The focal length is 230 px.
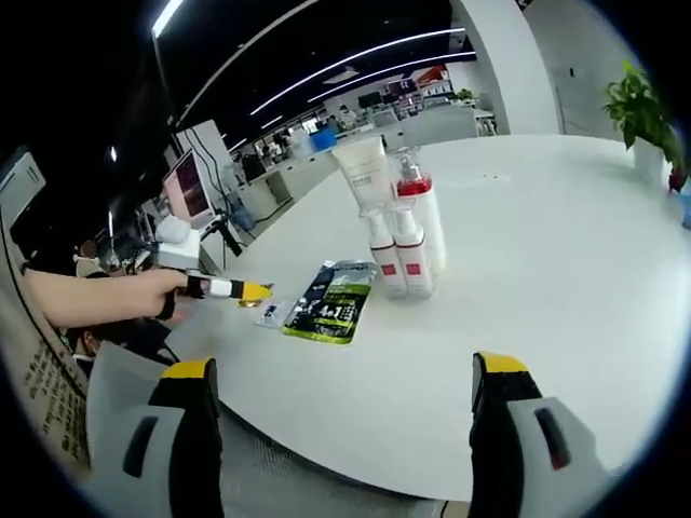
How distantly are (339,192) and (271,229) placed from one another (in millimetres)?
262

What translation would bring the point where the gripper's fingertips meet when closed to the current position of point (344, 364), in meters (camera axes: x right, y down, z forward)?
(-0.011, 0.061, 0.102)

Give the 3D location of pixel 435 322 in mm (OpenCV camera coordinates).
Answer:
(100, 70, 228)

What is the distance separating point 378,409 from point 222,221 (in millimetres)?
659

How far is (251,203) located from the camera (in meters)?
3.483

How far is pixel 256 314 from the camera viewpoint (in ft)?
1.205

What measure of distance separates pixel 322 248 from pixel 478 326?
0.339 metres

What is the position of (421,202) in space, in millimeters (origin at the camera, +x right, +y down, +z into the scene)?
(82, -59, 226)

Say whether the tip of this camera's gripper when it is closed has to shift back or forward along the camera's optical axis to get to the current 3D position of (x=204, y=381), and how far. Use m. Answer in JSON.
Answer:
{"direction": "back", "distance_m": 0.059}

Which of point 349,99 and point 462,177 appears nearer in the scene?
point 462,177

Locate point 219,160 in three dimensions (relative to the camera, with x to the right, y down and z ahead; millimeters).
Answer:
(-2484, -1948, 3737)

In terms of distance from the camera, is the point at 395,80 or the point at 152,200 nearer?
the point at 152,200

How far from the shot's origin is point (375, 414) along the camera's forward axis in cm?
16.9

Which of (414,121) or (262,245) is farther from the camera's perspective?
(414,121)

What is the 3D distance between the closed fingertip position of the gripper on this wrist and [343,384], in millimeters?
111

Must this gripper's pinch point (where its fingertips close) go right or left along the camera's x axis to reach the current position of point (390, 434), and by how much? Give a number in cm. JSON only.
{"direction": "right", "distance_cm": 2.8}

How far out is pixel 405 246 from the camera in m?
0.223

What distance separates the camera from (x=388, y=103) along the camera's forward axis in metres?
4.066

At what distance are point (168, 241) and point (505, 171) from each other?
0.721 m

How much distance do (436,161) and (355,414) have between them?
0.752 meters

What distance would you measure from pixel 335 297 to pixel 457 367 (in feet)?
0.637

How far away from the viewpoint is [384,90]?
4.036m

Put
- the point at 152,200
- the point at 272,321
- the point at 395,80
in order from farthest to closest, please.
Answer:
the point at 395,80, the point at 152,200, the point at 272,321

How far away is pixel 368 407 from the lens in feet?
0.583

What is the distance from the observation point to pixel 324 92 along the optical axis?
4.334 meters

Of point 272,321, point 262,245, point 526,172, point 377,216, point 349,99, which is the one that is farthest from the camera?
point 349,99

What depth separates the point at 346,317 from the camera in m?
0.283
